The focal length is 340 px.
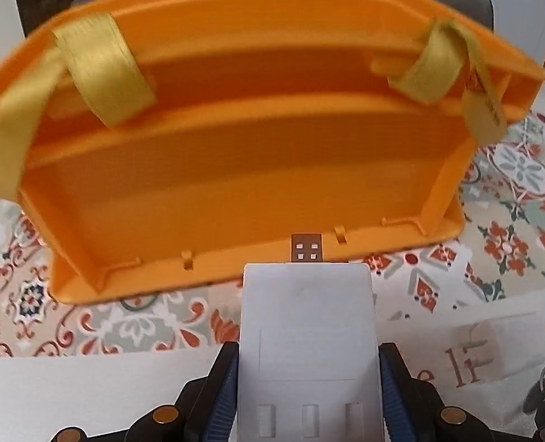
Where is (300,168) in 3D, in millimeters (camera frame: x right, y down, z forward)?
(14, -26, 167)

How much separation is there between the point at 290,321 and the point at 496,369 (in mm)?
134

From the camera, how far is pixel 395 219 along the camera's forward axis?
0.215 metres

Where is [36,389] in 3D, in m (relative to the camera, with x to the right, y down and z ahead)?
(-0.153, 0.097, 0.158)

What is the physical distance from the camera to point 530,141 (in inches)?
13.38

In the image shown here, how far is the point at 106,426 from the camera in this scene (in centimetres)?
14.8

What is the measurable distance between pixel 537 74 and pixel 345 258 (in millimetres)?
162

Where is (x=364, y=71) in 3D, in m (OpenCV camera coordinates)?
(0.034, -0.058, 0.119)

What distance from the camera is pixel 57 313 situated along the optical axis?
0.634 ft

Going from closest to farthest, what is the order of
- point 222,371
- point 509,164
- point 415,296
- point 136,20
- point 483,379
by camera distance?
point 222,371
point 483,379
point 415,296
point 136,20
point 509,164

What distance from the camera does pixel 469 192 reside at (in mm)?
267

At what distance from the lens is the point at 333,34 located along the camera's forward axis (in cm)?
10.8

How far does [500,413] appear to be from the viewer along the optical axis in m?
0.145

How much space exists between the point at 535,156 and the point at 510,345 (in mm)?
288

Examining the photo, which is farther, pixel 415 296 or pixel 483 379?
pixel 415 296

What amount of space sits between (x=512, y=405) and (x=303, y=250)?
0.538 feet

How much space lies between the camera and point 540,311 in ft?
0.620

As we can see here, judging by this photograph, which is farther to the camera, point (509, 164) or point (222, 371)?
point (509, 164)

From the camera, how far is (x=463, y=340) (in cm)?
17.9

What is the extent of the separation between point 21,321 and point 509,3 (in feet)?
5.132

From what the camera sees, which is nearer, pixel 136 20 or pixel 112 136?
pixel 112 136

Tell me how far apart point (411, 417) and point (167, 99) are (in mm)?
128

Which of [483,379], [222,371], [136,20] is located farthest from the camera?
[136,20]
